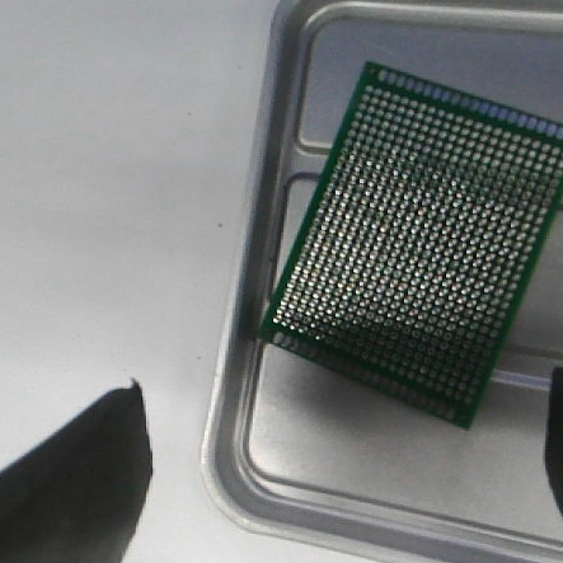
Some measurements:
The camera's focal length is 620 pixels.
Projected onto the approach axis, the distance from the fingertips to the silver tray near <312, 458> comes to 0.04 meters.
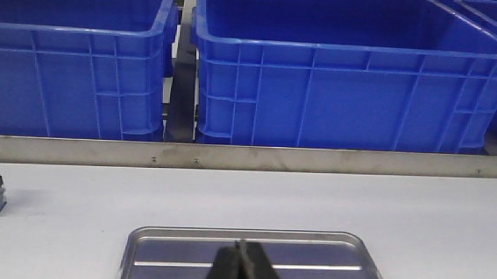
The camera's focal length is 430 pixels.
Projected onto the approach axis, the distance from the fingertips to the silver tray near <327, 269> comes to 0.25 meters.
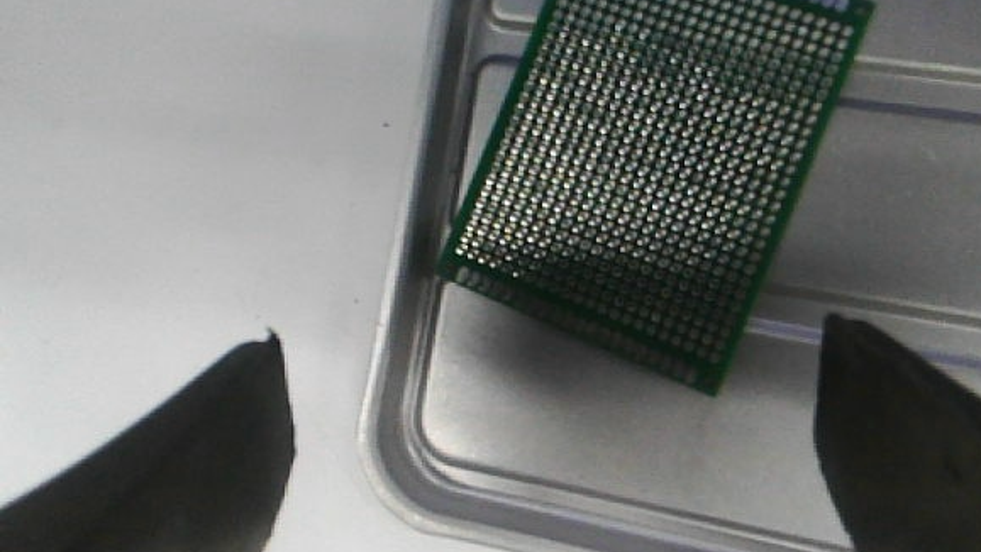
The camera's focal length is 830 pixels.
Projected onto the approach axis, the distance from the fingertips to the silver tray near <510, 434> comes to 0.04 meters.
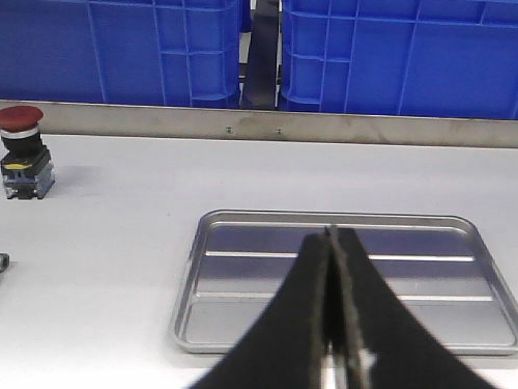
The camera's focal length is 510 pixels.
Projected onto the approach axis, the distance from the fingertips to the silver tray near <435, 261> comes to 0.25 meters.
